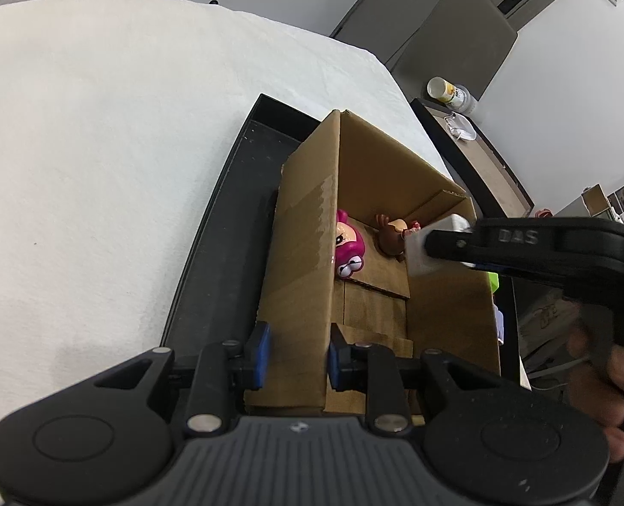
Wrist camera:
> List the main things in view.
Cardboard box, toy figures, black trays, white-covered table, grippers, gray chair
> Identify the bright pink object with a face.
It is a small toy figure.
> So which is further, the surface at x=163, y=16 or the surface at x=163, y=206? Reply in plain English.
The surface at x=163, y=16.
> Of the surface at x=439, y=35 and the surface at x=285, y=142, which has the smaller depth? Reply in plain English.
The surface at x=285, y=142, by the look of it.
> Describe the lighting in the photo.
Bright, fairly even indoor light
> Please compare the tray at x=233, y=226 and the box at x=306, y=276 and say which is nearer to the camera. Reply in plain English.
The box.
